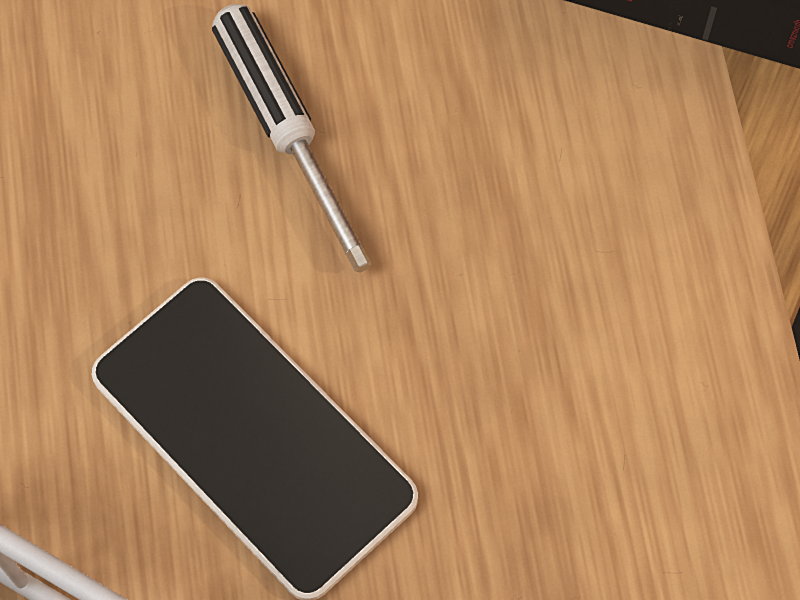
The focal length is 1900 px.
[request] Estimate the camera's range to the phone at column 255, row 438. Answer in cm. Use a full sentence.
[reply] Looking through the camera, the phone at column 255, row 438 is about 84.2 centimeters away.
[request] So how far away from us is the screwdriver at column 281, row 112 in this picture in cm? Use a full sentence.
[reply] The estimated depth of the screwdriver at column 281, row 112 from the camera is 88.8 centimeters.
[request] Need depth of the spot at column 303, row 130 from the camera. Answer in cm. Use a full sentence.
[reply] The spot at column 303, row 130 lies at roughly 88.7 centimeters from the camera.
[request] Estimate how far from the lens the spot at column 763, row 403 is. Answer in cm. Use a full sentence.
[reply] The spot at column 763, row 403 appears at a camera distance of 85.6 centimeters.
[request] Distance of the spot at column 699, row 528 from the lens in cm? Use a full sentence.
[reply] The spot at column 699, row 528 has a depth from the camera of 83.4 centimeters.
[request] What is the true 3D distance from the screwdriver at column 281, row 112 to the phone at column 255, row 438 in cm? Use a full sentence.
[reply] A string stretched from the screwdriver at column 281, row 112 to the phone at column 255, row 438 would measure 15.6 centimeters.
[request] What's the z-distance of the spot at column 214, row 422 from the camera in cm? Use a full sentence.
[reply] The depth at the spot at column 214, row 422 is 84.5 centimeters.
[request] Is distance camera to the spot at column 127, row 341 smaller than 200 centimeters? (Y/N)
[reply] Y
